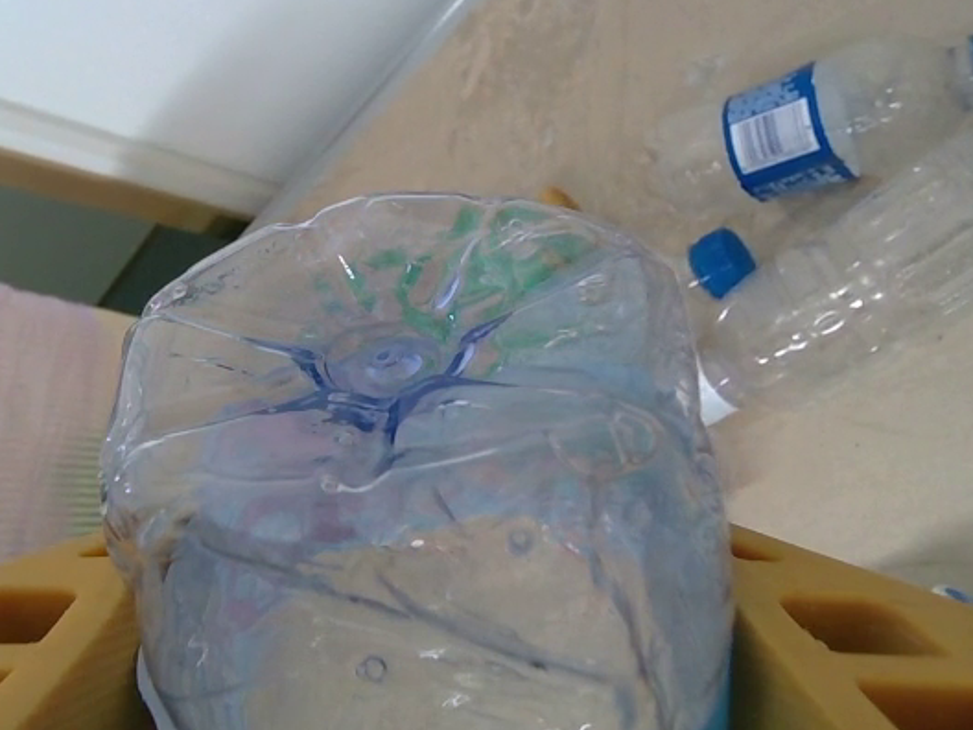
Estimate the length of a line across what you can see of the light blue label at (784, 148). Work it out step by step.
Actual size ≈ 5.1 cm
Opposite edges: (761, 85), (800, 190)
Apparent size = √((800 − 761)² + (190 − 85)²) = 112 px
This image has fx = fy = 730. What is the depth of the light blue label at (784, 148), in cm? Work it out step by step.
Depth = focal length × actual size ÷ apparent size = 730 × 5.1 ÷ 112 = 33.2 cm
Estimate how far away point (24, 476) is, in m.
0.402
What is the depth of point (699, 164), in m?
0.348
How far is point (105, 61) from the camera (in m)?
0.671
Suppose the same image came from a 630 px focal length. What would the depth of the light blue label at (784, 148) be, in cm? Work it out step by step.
Depth = focal length × actual size ÷ apparent size = 630 × 5.1 ÷ 112 = 28.7 cm
